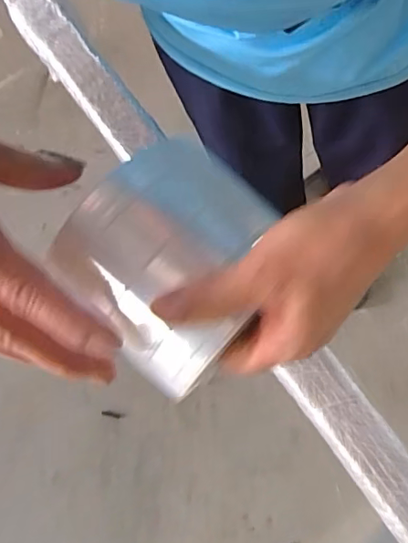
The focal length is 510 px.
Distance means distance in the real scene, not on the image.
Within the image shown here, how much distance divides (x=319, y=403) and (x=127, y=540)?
2.946ft

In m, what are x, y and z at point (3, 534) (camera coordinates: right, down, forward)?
(-0.369, 0.516, 1.149)

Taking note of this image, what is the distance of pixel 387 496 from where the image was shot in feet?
1.078

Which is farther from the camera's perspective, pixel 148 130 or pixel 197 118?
pixel 197 118

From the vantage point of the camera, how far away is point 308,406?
0.363 metres

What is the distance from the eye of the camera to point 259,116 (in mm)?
642

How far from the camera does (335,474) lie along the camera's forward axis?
101.7 cm

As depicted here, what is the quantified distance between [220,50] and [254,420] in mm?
838

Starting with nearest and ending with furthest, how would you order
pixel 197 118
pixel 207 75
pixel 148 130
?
pixel 148 130, pixel 207 75, pixel 197 118

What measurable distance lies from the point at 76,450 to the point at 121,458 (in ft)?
0.325

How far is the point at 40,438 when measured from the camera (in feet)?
3.961

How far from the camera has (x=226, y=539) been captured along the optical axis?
41.41 inches

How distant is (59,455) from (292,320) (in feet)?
3.500

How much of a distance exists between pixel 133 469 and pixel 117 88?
2.919 ft

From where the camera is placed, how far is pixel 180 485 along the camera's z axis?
3.653ft

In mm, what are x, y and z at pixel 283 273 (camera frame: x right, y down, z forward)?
(39, 0, 228)

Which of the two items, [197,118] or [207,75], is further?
[197,118]

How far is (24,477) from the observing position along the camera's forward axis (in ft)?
3.886

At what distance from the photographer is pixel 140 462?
114.8cm

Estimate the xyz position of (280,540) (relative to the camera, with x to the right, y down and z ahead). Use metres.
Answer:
(0.167, 0.532, 1.023)

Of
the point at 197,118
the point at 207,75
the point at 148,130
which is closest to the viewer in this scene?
the point at 148,130

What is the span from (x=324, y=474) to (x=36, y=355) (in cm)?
91.3
